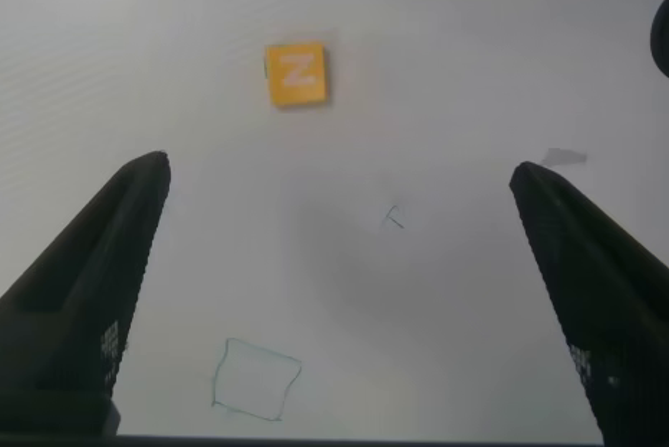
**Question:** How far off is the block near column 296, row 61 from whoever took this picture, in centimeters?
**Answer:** 23.9 cm

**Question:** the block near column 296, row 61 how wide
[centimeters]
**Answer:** 3.0 cm

